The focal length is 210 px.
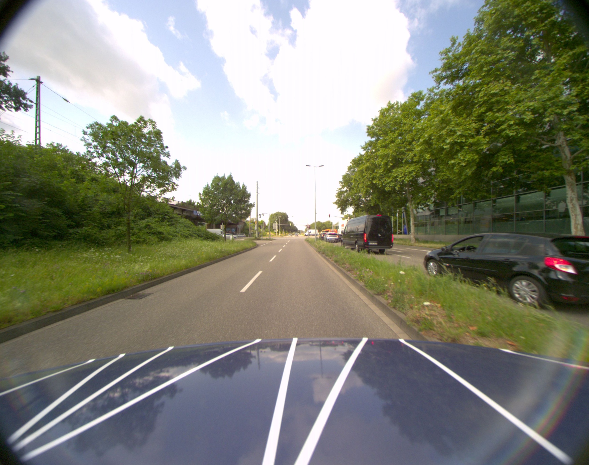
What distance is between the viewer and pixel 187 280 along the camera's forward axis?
779 cm

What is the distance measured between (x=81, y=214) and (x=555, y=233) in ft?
177

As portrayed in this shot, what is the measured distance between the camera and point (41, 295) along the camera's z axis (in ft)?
16.5

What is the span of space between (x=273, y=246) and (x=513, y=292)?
21959 mm

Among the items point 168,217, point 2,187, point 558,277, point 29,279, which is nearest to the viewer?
point 558,277

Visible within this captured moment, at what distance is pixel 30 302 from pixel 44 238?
24.5 feet

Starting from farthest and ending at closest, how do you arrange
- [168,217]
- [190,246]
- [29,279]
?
[168,217] > [190,246] > [29,279]

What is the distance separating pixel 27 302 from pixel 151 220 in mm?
15298

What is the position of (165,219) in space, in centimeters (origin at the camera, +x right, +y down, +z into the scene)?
(-1427, -162, 2260)

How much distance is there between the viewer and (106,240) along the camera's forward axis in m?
12.0

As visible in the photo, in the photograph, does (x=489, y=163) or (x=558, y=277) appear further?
(x=489, y=163)

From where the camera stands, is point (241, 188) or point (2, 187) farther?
point (241, 188)

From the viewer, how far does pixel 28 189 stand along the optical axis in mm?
9706

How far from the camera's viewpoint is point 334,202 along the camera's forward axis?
41103mm

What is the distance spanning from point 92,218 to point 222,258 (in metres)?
8.57

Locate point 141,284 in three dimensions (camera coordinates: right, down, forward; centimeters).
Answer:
(-472, 150, 631)

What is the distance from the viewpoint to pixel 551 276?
3.53 meters

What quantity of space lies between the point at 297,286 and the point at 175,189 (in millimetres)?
10086

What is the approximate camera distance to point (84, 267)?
8.22 metres

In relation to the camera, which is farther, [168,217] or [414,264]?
[168,217]

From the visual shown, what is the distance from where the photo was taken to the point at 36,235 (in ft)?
32.3

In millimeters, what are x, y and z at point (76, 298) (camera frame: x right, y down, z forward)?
(-4770, 1397, 4504)

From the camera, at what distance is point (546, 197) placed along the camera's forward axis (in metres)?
24.8
